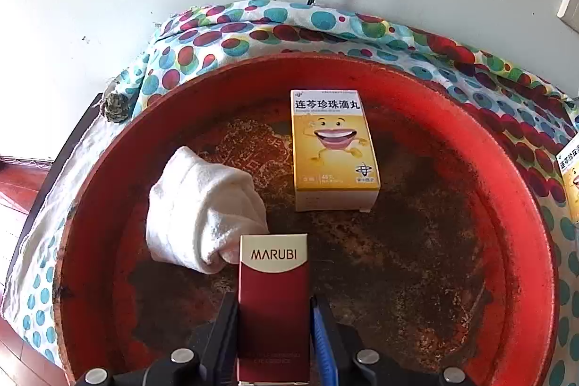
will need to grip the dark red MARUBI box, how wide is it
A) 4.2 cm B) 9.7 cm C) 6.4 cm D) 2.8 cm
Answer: D
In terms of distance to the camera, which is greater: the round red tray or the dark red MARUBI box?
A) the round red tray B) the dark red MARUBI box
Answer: A
